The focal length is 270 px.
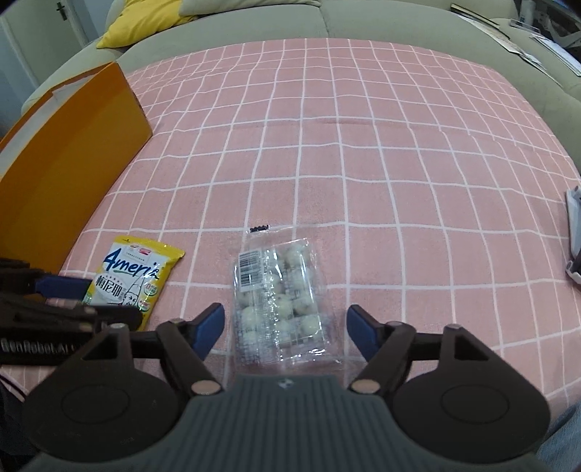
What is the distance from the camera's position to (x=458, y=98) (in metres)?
0.273

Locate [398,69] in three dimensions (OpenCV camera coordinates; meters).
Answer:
(0.164, -0.258, 0.315)

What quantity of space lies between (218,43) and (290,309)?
1.911 ft

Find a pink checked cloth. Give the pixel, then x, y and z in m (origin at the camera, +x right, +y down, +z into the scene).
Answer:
(326, 145), at (0.037, -0.094, 0.242)

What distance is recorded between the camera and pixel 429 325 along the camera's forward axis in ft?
0.512

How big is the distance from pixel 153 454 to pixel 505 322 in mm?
215

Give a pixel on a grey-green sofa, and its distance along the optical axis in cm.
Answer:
(326, 21), 47.9 cm

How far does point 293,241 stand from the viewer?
0.622 feet

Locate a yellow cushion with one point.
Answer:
(145, 21)

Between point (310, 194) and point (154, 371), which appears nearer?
point (154, 371)

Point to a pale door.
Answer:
[43,32]

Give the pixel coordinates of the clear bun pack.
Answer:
(279,305)

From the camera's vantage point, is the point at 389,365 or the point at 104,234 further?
the point at 104,234

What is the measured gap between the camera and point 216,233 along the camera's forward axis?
209 mm

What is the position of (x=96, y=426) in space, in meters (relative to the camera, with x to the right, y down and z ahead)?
(-0.039, 0.037, 0.036)

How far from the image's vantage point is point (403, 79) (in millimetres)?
299

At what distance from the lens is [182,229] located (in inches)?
8.48

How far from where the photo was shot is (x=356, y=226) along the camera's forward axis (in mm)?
195

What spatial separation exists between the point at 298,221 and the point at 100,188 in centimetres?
22.1

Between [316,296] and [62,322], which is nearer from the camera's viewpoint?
[62,322]

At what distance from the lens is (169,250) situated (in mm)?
200

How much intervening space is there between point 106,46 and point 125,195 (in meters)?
0.933
